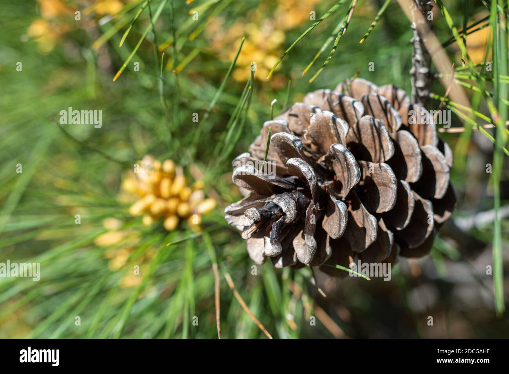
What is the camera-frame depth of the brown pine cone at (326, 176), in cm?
33.2
